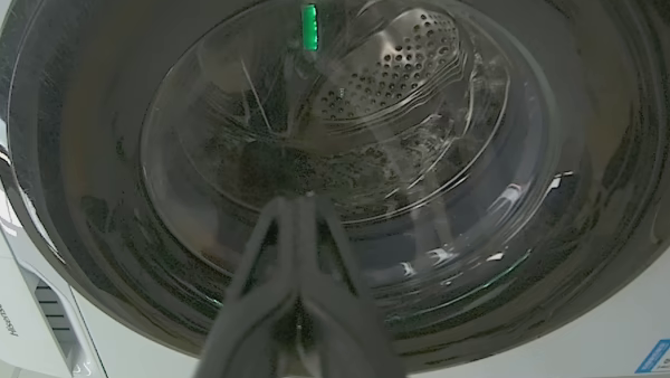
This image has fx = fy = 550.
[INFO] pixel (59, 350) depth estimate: 56.3 centimetres
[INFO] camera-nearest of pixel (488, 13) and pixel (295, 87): Pixel (488, 13)
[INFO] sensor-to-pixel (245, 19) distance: 33.3 centimetres
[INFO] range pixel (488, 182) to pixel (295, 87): 17.9 centimetres
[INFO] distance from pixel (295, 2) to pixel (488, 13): 11.9 centimetres
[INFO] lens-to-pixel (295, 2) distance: 35.0 centimetres
